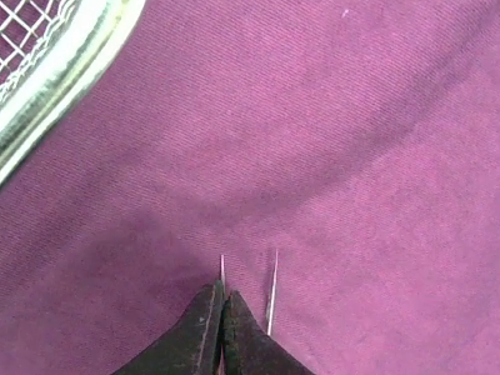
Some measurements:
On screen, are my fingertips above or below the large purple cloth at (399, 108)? Below
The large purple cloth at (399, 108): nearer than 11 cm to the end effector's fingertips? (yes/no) Yes
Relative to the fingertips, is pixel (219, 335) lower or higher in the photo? Lower
